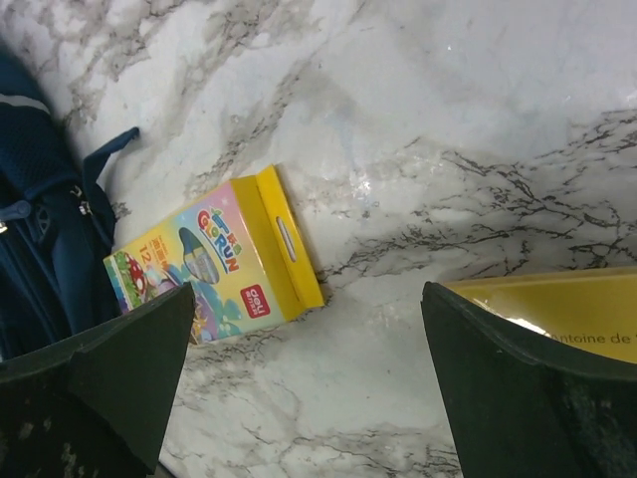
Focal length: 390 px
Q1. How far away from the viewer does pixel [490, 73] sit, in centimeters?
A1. Around 15.6 cm.

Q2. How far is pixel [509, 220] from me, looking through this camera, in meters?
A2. 0.164 m.

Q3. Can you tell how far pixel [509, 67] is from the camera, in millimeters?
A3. Looks like 153 mm.

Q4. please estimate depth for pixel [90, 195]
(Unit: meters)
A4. It's about 0.307 m away.

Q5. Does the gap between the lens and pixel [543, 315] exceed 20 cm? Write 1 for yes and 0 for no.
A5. 0

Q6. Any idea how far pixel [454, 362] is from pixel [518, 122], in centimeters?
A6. Around 10.1 cm.

